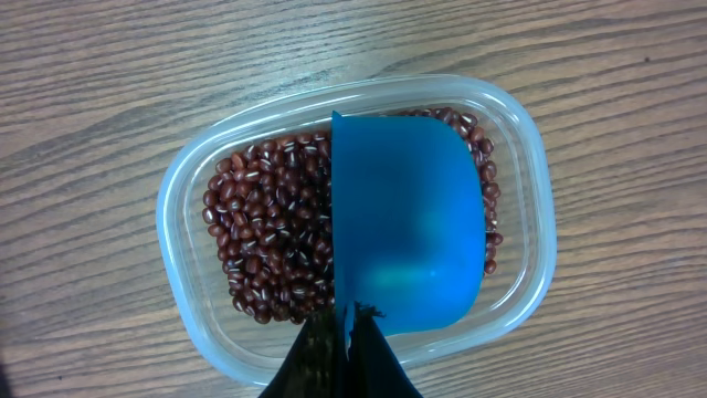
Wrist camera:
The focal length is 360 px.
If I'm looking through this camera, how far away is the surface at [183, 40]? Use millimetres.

Estimated at 195 millimetres.

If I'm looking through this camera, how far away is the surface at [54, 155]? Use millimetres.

Estimated at 199 millimetres.

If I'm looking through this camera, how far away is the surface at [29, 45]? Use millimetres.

Estimated at 190 millimetres.

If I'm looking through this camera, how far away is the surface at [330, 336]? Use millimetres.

Estimated at 75 millimetres.

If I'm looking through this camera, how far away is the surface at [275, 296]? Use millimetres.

Estimated at 170 millimetres.

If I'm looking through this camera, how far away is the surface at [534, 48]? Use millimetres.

Estimated at 210 millimetres.

